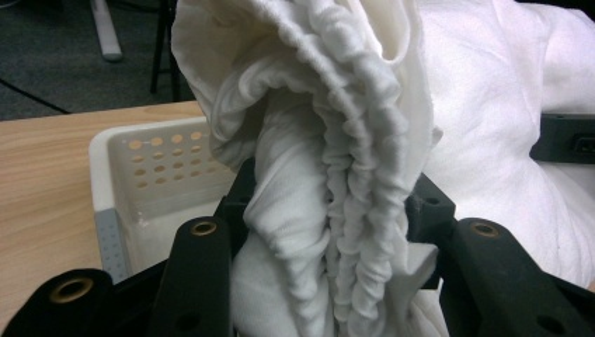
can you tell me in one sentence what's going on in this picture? a dark gripper is holding up some bunched, gathered fabric above a table, with a perforated basket and more fabric behind it.
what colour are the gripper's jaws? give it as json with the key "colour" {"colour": "black"}
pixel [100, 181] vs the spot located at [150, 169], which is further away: the spot located at [150, 169]
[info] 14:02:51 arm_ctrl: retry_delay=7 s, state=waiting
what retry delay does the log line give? 7 s
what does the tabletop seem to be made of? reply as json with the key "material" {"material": "wood"}
